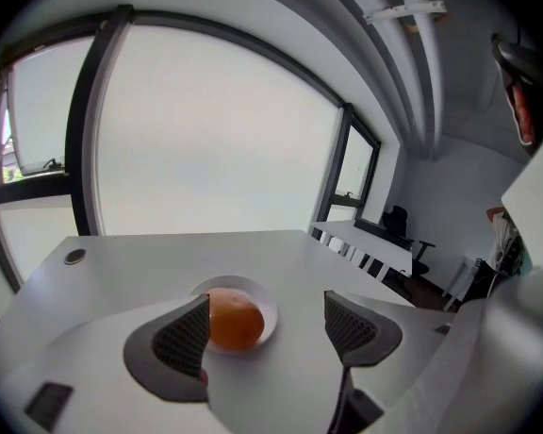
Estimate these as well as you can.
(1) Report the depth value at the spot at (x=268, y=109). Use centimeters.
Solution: 75.2 centimeters
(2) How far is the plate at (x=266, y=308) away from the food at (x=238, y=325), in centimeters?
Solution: 10.4 centimeters
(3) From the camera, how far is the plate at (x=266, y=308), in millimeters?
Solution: 224 millimeters
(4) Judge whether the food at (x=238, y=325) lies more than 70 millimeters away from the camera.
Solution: yes
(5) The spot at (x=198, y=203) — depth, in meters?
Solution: 0.735 meters
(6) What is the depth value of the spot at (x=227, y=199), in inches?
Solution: 32.5 inches
